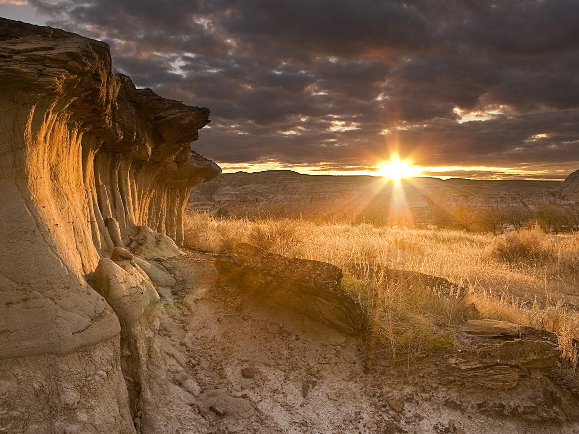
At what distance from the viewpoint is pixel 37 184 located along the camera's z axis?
3654 mm

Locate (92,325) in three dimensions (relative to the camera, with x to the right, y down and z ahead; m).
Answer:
(-1.72, 0.95, 3.45)

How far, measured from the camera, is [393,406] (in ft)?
14.1

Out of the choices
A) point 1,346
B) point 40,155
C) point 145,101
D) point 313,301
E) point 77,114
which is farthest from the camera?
point 145,101

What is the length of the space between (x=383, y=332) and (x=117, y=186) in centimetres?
498

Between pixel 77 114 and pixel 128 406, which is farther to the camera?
pixel 77 114

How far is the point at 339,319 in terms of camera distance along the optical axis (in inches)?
211

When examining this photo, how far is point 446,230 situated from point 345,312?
2027 centimetres

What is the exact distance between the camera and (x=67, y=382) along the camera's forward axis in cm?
320

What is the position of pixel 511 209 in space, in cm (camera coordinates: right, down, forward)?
(2739, -91, 4825)

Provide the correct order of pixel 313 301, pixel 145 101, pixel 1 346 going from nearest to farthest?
pixel 1 346
pixel 313 301
pixel 145 101

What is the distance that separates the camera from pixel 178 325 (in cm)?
519

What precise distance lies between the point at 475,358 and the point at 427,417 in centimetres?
93

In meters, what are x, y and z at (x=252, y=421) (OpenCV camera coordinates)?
(-0.38, 2.11, 4.07)

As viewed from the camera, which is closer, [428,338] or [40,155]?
[40,155]

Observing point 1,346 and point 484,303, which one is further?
point 484,303

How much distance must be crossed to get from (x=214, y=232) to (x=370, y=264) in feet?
17.6

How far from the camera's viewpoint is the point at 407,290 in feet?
20.6

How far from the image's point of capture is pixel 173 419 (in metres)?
3.83

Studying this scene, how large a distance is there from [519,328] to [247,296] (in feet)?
12.0

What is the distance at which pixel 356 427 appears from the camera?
411 centimetres

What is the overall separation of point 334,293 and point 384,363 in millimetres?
1091

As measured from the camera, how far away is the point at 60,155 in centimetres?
425
